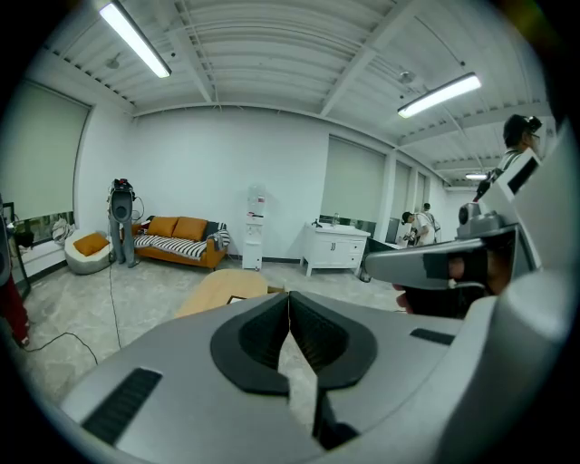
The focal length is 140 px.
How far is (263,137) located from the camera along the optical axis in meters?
2.020

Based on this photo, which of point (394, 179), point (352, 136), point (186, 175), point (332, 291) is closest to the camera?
point (332, 291)

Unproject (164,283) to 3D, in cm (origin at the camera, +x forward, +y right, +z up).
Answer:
(126.3, -150.2, -66.7)

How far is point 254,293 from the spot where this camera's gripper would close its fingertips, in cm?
89.2

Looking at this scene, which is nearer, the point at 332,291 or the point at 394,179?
the point at 332,291

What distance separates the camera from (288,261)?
8.163ft

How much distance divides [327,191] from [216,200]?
201.2 centimetres

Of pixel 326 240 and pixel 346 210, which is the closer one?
pixel 326 240

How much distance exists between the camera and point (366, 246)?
2.302 meters

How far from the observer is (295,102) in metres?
1.824

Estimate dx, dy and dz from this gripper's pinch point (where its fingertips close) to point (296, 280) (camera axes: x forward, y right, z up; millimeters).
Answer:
(1824, 124, -711)

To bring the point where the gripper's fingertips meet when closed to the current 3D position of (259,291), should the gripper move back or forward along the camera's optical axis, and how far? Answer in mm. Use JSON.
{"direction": "forward", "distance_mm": 794}

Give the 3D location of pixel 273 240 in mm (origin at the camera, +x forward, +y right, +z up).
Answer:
(2367, -256, -209)

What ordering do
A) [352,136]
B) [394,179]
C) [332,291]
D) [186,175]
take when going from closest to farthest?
1. [332,291]
2. [186,175]
3. [352,136]
4. [394,179]

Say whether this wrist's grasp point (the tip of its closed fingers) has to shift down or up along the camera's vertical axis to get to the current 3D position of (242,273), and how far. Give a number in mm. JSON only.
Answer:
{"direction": "down", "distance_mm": 329}

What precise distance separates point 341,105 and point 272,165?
1.627 meters

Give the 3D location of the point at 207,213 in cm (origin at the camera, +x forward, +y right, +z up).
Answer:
(208.6, -134.9, 25.6)

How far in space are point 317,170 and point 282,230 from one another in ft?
4.038

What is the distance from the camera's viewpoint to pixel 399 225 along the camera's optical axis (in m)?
3.122

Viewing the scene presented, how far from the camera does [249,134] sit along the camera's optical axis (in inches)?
77.68

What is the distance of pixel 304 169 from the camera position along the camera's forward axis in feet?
7.325

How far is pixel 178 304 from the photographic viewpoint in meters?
1.040

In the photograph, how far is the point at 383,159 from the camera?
2641mm

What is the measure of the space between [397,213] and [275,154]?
3288 mm

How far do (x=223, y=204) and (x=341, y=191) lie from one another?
2204mm

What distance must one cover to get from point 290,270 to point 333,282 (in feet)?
2.367

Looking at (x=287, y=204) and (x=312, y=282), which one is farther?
(x=287, y=204)
